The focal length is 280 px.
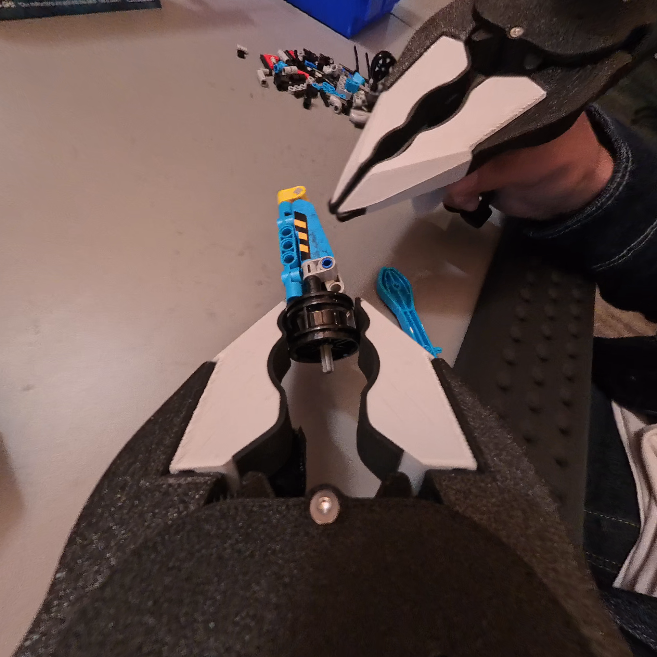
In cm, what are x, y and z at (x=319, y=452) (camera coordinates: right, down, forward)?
(-0.5, 6.9, 15.4)

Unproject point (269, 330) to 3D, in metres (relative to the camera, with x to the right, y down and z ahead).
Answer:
(-0.023, 0.001, 0.107)

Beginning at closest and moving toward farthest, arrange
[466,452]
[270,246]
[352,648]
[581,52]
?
[352,648] < [466,452] < [581,52] < [270,246]

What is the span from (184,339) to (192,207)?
0.103 m

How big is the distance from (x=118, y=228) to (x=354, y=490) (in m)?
0.215

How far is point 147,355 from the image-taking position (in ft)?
0.496

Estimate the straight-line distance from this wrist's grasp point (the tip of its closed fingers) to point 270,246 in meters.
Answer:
0.081

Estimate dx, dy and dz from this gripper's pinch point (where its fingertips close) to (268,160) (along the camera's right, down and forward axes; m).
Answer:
(-0.052, -0.132, 0.088)

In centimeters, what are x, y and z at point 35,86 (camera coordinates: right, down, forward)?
(-22.0, -18.1, 20.6)

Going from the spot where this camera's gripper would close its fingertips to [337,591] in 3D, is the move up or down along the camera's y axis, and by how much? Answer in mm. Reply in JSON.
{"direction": "down", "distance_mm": 54}

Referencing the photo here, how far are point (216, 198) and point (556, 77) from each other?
0.671 ft

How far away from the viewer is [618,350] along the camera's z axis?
30.1 cm

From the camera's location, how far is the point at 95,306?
15.4 cm

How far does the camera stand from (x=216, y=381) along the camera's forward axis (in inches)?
3.31

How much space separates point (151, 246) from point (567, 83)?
0.232m

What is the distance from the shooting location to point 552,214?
23.1cm

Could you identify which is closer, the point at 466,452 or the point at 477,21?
the point at 466,452

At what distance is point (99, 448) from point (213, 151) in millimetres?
225

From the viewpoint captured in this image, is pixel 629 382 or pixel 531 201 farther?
pixel 629 382

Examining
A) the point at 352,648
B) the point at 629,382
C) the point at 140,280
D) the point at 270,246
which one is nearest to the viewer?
the point at 352,648

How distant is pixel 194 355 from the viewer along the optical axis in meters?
0.157

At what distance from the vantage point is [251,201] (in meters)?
0.216

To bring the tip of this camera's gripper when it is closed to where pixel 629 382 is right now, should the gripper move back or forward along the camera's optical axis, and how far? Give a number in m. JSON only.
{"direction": "forward", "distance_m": 0.144}

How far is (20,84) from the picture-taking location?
20.4cm

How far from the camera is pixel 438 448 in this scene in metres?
0.066

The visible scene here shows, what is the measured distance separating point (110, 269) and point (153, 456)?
15.0cm

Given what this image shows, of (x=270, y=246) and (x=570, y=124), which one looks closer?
(x=570, y=124)
